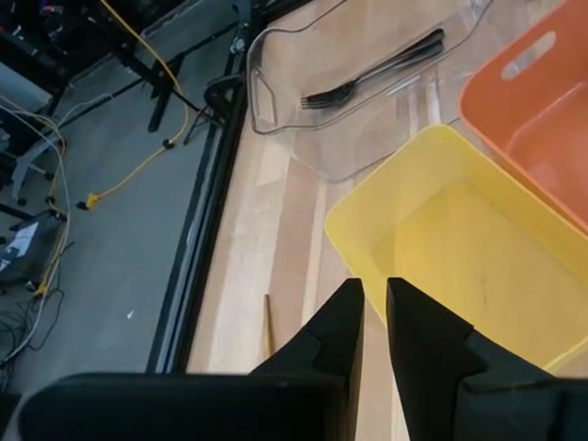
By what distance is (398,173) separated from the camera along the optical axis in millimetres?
326

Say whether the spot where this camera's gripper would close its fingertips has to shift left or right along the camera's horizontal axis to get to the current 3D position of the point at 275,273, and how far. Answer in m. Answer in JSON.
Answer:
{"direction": "left", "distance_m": 0.041}

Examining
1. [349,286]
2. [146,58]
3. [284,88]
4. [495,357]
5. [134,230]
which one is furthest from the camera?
[146,58]

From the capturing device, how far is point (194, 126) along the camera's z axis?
2.597 m

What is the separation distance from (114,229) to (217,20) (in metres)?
1.776

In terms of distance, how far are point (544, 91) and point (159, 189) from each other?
95.35 inches

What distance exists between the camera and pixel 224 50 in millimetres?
2834

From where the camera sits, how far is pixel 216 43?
2.976m

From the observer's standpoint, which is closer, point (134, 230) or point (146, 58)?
point (134, 230)

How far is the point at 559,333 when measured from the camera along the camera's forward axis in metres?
0.245

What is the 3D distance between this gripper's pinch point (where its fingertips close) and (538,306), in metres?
0.217

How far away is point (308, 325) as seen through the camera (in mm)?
76

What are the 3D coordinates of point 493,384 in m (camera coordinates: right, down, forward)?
(0.028, 0.023, 0.052)

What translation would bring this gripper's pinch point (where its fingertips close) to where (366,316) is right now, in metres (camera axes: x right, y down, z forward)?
(0.042, 0.063, 0.231)

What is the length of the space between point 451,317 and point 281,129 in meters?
0.481

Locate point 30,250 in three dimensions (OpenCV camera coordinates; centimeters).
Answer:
(-179.1, 20.7, 289.3)

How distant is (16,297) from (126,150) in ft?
4.088

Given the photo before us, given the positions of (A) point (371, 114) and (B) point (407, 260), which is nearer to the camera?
(B) point (407, 260)

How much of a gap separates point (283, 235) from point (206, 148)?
2054mm

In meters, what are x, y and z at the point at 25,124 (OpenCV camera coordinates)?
(-2.377, -0.855, 3.786)

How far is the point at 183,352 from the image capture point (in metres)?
0.447

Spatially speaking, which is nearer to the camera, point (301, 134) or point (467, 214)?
point (467, 214)

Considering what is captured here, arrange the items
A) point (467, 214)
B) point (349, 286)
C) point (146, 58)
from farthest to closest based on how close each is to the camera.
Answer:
point (146, 58), point (467, 214), point (349, 286)

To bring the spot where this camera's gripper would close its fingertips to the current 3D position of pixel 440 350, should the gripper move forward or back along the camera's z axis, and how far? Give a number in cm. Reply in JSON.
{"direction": "back", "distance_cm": 4.4}

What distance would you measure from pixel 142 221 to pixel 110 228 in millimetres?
327

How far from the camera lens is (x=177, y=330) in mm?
456

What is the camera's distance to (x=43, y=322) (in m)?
2.605
